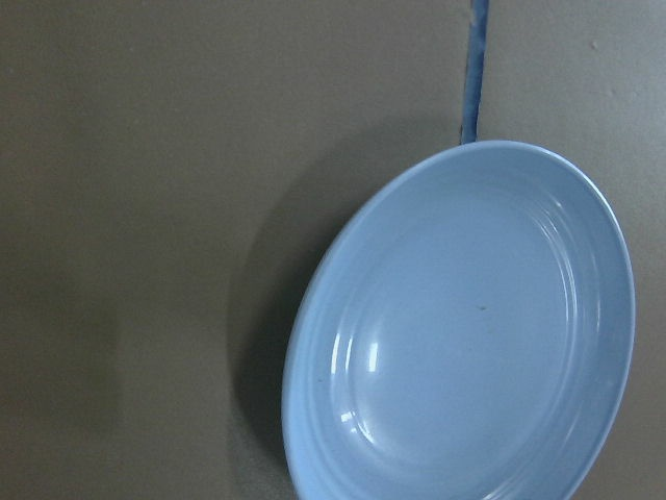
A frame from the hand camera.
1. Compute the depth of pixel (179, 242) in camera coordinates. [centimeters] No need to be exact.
Estimated at 18 cm.
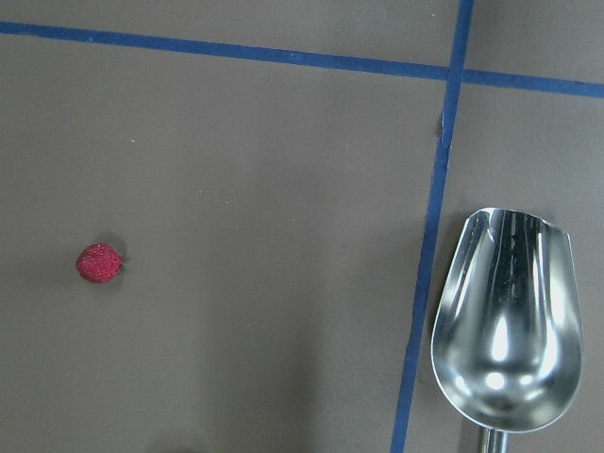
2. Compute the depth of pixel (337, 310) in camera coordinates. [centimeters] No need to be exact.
Estimated at 34 cm.
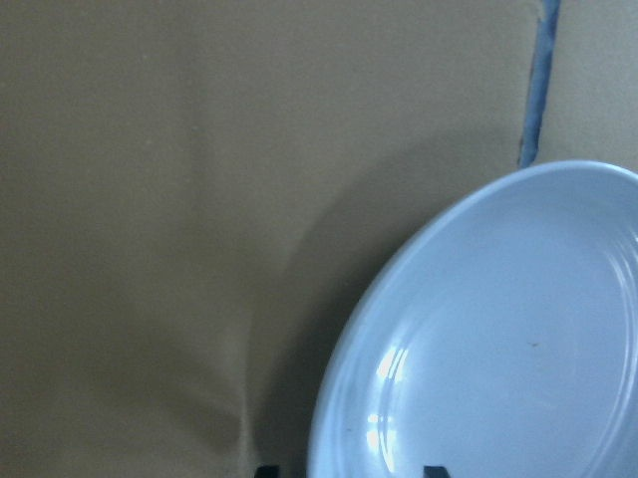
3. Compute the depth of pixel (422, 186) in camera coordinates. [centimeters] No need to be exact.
Estimated at 17 cm.
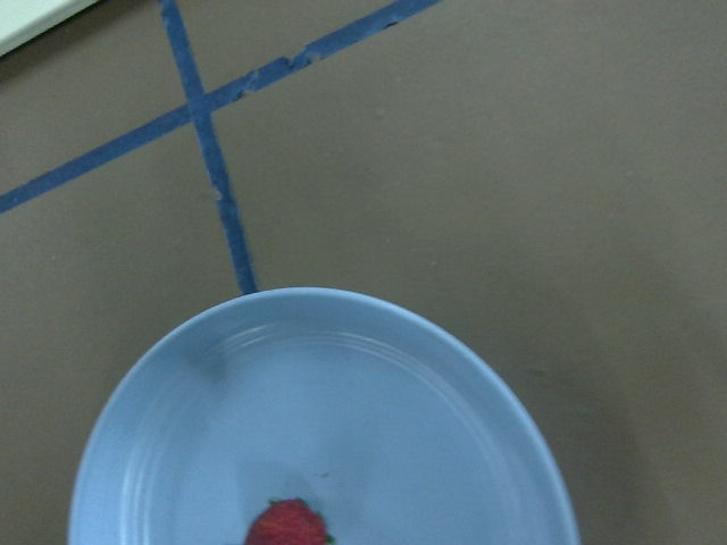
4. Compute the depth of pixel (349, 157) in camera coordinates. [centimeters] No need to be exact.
Estimated at 23 cm.
